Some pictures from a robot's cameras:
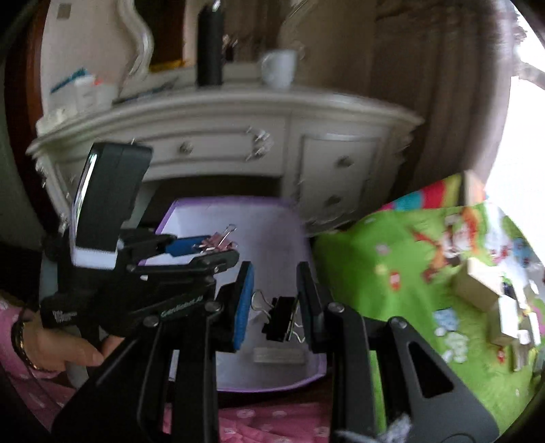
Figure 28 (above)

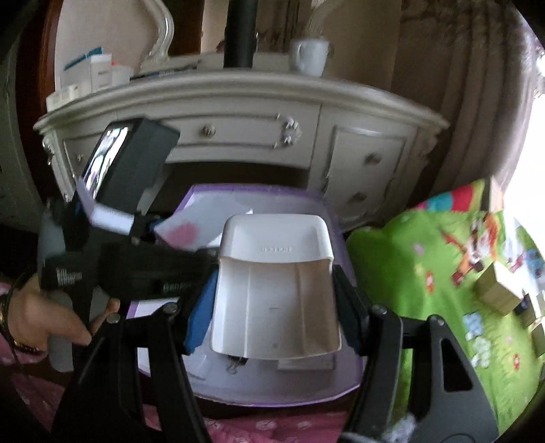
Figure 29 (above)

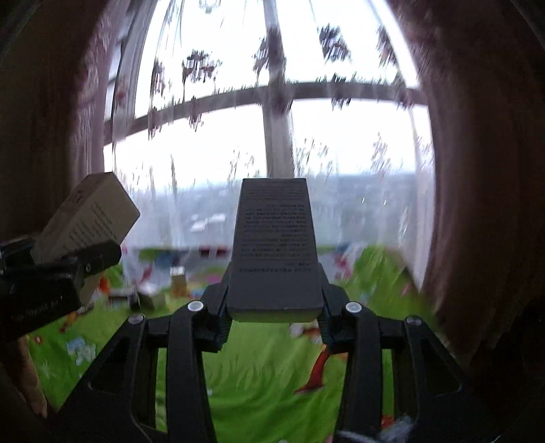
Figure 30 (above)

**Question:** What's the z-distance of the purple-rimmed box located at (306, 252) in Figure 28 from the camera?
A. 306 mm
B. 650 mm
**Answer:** A. 306 mm

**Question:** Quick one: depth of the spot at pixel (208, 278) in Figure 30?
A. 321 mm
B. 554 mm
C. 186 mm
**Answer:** B. 554 mm

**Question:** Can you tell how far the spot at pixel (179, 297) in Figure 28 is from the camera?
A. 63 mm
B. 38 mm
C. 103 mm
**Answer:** C. 103 mm

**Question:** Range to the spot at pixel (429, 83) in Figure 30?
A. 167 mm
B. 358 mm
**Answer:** B. 358 mm

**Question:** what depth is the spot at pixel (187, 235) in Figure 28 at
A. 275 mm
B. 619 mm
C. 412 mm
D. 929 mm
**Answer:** C. 412 mm

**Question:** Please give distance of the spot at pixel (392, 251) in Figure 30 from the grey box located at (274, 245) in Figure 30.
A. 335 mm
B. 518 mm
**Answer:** A. 335 mm

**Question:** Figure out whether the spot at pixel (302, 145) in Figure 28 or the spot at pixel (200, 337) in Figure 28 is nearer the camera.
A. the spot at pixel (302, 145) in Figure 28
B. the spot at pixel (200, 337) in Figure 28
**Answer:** B. the spot at pixel (200, 337) in Figure 28

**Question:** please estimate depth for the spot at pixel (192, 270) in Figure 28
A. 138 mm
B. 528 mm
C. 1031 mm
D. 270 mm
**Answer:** A. 138 mm

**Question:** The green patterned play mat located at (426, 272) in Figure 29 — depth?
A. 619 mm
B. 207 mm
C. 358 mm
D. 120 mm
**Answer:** B. 207 mm

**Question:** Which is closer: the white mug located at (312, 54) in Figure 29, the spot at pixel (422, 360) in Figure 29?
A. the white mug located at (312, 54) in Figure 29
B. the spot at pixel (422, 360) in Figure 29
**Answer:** B. the spot at pixel (422, 360) in Figure 29

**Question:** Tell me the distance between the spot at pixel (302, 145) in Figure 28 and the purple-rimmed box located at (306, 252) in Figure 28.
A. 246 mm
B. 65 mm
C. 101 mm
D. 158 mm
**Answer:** A. 246 mm

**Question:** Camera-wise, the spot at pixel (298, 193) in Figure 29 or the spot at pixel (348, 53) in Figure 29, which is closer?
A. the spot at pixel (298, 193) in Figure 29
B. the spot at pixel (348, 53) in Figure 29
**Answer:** A. the spot at pixel (298, 193) in Figure 29

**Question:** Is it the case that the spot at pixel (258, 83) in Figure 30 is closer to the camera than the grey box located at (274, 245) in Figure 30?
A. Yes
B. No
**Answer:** B. No

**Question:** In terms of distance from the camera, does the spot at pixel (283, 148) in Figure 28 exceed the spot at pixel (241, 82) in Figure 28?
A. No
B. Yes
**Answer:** A. No

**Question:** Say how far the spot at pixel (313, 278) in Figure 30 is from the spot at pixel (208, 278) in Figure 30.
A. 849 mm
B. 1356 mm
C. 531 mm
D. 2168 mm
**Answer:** C. 531 mm

